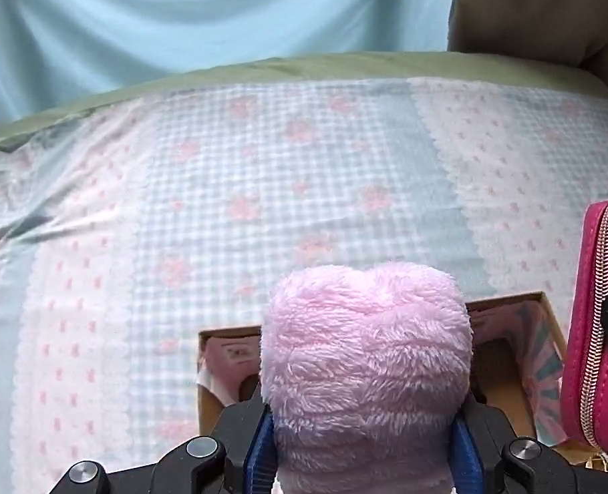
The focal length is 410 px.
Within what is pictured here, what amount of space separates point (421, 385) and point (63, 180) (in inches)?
26.32

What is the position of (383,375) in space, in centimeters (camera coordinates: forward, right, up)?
(8.2, 1.6, -2.7)

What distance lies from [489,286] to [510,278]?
32 mm

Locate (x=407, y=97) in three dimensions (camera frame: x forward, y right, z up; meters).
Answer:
(0.646, 0.167, 0.255)

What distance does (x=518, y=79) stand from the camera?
0.69 metres

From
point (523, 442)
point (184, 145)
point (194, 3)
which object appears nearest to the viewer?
point (523, 442)

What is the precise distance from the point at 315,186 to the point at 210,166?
15.8cm

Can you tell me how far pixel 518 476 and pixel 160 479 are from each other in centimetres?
7.1

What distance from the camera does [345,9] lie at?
2.859ft

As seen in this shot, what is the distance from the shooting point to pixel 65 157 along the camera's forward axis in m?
0.61

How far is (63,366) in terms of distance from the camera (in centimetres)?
41.7

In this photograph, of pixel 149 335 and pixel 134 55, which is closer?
pixel 149 335

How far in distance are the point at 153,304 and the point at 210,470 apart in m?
0.42

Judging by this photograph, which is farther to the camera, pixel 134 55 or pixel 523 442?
pixel 134 55

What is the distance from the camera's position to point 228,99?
65.4 centimetres

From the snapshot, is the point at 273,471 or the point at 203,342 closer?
the point at 273,471

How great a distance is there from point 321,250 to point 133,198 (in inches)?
11.22

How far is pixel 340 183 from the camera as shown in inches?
21.49

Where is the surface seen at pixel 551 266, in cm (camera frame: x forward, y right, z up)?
(45.9, 31.5, -2.2)

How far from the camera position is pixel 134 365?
16.43 inches

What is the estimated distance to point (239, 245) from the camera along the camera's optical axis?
0.50 meters

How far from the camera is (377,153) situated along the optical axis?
1.885ft

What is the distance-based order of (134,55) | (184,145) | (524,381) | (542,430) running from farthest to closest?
1. (134,55)
2. (184,145)
3. (524,381)
4. (542,430)
